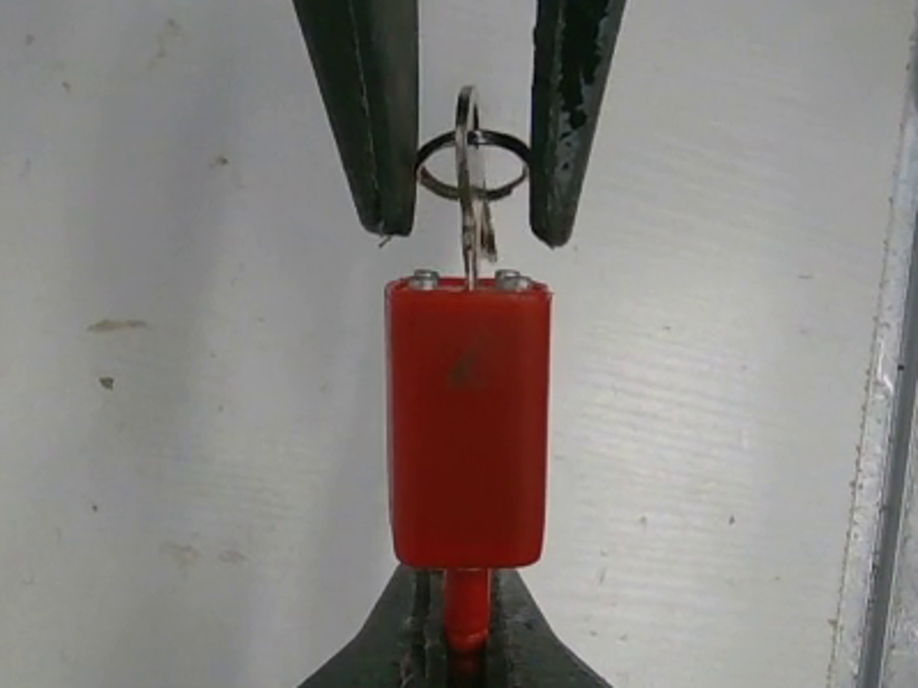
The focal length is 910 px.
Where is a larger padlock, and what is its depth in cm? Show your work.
Pixel: (463, 344)
Opposite edges: (469, 286), (469, 567)
Apparent span = 567 - 286 = 281 px
Actual span ~ 3.1 cm
Depth = focal length * actual span / apparent span = 910 * 3.1 / 281 = 10.0 cm
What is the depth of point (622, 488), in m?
0.278
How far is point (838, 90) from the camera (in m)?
0.298
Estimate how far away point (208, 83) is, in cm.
26.3
